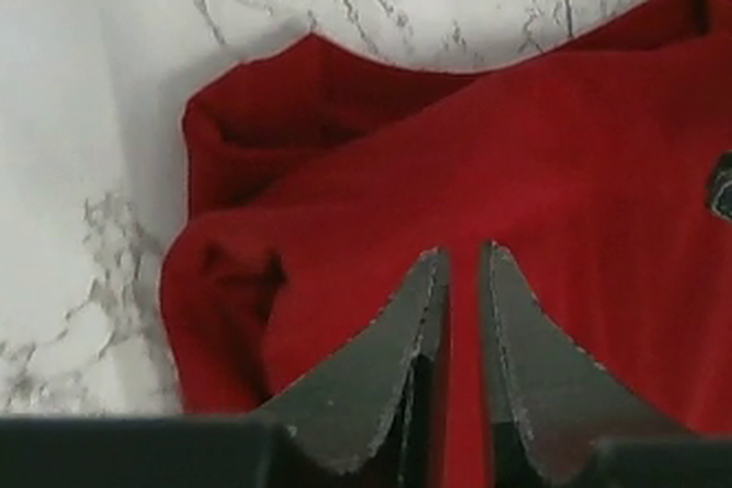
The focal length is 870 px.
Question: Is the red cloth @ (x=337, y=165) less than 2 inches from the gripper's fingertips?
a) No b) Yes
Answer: a

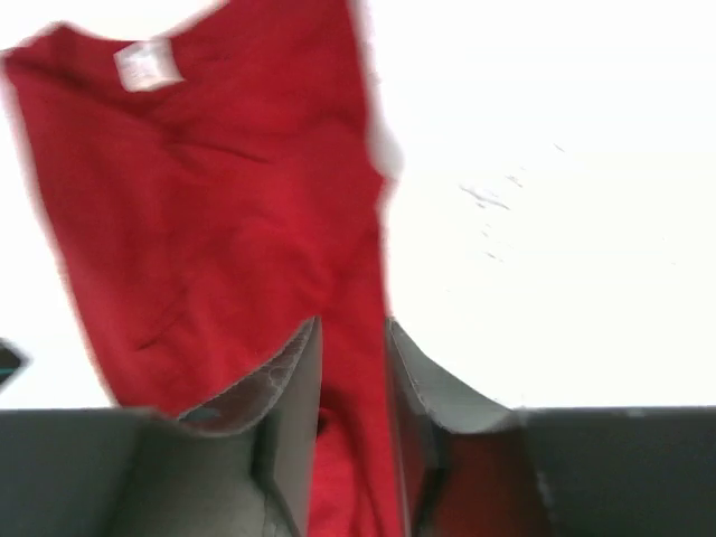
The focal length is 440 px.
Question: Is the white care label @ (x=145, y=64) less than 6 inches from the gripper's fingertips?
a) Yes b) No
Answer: b

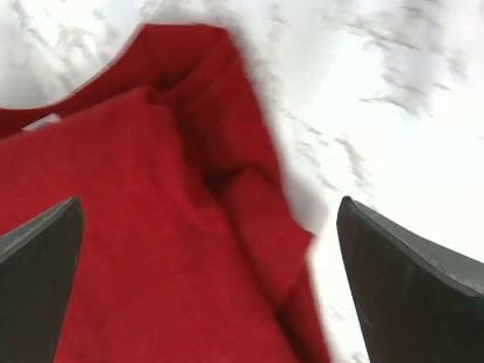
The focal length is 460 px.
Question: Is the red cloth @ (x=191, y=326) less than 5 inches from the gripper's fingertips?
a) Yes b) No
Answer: a

